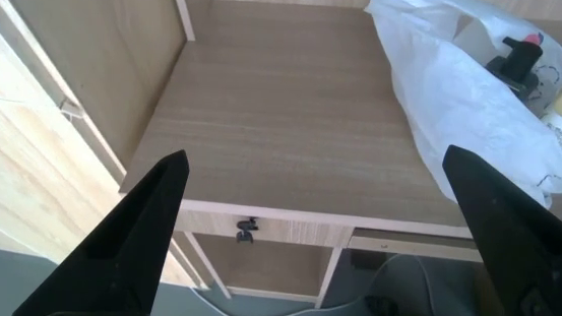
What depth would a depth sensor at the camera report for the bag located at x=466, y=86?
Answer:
0.344 metres
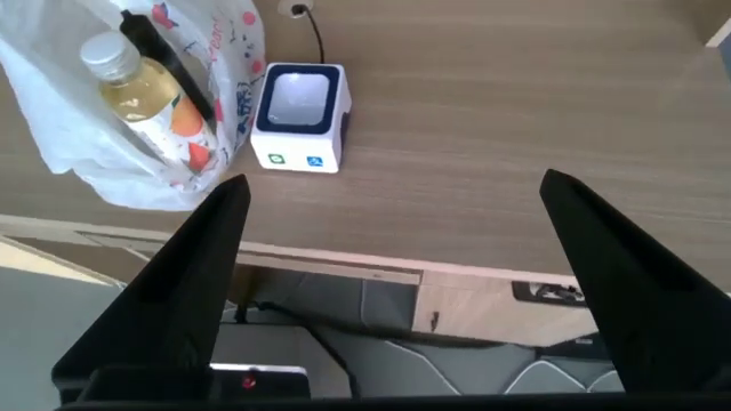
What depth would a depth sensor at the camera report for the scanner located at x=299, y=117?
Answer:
0.406 metres
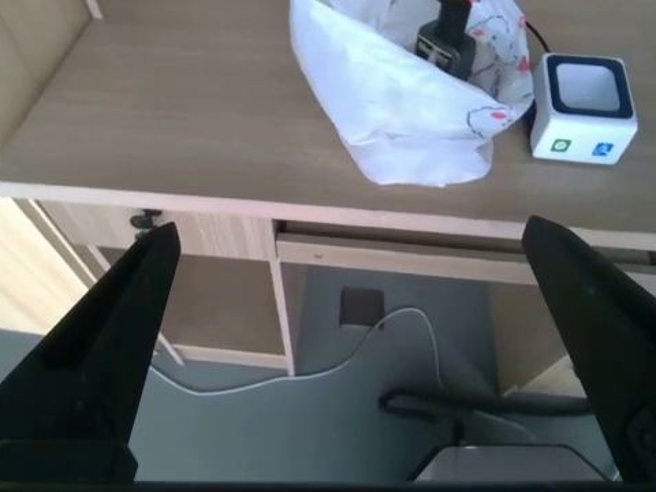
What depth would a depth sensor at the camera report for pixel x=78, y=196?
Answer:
0.494 metres
